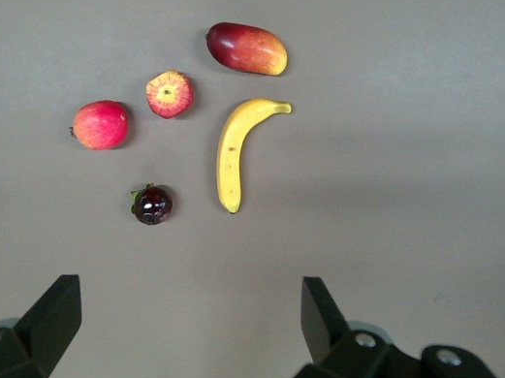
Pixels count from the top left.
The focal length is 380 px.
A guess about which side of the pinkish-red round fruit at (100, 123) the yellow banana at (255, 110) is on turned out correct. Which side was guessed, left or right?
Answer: Right.
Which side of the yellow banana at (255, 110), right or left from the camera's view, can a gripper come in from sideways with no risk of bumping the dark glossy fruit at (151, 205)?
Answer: Right.
